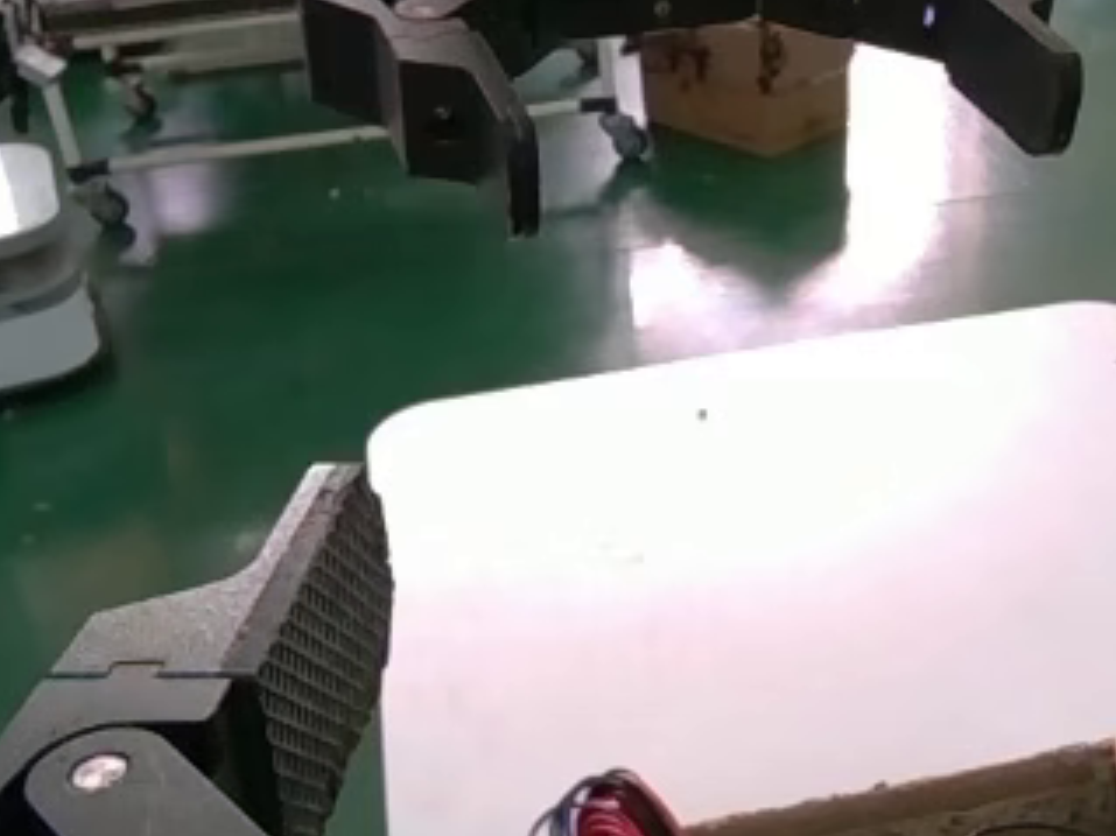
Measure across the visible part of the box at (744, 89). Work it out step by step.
True size ≈ 43.2 cm
Opposite edges: (645, 89), (848, 89)
Size in pixels = 848 − 645 = 203 px
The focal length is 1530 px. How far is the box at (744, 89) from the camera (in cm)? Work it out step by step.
Depth = focal length × true size ÷ size in pixels = 1530 × 43.2 ÷ 203 = 325.6 cm
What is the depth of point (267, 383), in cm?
249.7
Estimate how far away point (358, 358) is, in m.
2.554
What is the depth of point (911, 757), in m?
0.789
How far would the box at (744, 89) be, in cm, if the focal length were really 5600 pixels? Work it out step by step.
Depth = focal length × true size ÷ size in pixels = 5600 × 43.2 ÷ 203 = 1191.7 cm
